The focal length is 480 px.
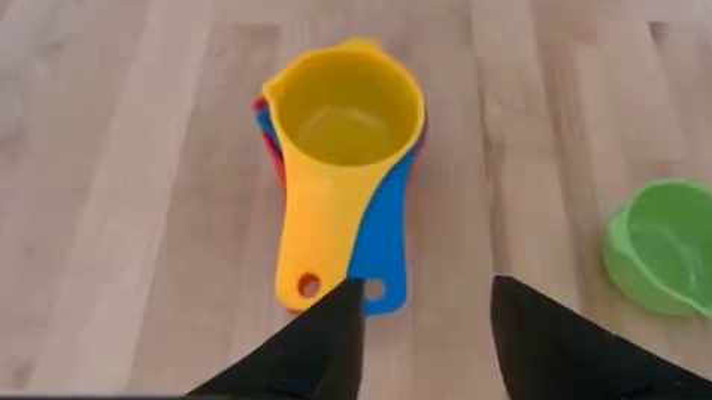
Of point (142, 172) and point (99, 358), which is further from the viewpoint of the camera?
point (142, 172)

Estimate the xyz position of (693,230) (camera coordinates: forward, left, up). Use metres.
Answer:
(0.265, -0.195, -0.017)

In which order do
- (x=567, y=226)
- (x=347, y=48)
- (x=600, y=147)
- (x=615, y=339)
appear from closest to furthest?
1. (x=615, y=339)
2. (x=347, y=48)
3. (x=567, y=226)
4. (x=600, y=147)

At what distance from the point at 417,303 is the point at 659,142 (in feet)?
0.67

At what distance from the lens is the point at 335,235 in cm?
21.9

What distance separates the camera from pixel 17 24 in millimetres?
350

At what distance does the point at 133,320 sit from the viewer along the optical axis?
9.96 inches

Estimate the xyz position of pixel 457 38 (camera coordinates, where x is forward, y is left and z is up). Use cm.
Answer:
(35.4, -7.5, 11.8)

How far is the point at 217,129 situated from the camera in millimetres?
312

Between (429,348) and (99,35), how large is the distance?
304mm

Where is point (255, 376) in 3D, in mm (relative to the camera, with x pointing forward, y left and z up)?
(63, 13, -23)

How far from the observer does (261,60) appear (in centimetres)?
33.9

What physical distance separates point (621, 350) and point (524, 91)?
292mm

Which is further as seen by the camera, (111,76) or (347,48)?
(111,76)

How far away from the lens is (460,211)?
11.25 inches

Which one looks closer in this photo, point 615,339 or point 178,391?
point 615,339

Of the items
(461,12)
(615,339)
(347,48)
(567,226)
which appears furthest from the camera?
(461,12)

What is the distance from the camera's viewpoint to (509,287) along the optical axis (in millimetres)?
96

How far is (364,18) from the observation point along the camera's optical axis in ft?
1.19

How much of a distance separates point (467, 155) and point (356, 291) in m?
0.23

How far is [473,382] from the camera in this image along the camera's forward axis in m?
0.24

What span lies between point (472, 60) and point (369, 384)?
0.23 meters

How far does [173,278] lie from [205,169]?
69 millimetres
